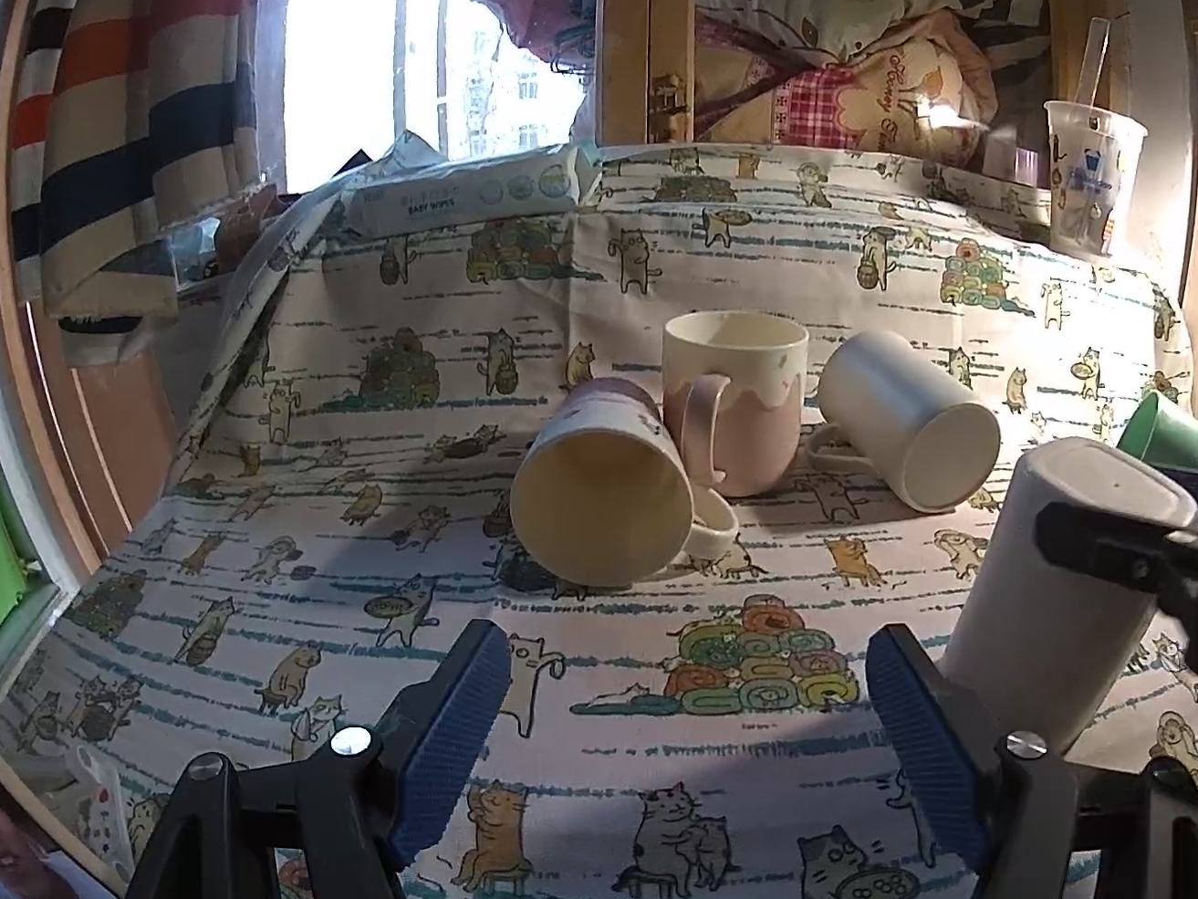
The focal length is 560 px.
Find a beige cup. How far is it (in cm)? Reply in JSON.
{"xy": [755, 353], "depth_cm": 27.5}
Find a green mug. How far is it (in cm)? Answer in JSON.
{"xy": [1165, 435], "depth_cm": 23.7}
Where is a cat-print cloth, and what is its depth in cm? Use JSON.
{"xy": [688, 851], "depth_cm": 14.7}
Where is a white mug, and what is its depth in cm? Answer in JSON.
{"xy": [607, 506], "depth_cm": 23.9}
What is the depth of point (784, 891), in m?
0.136
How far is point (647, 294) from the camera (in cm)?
42.1
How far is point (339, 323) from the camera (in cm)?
40.0
